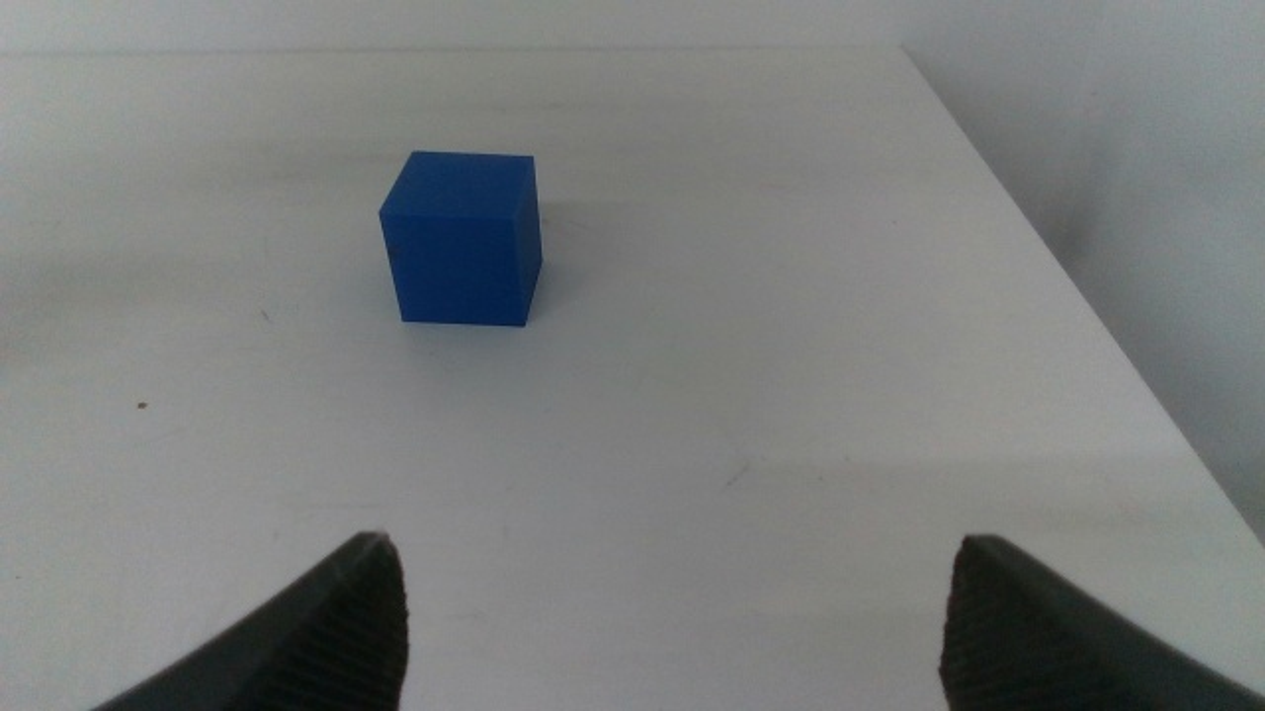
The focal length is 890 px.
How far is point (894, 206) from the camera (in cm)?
44.2
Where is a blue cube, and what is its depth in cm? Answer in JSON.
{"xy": [459, 214], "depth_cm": 33.6}
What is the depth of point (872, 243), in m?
0.42
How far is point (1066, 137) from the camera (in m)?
0.65
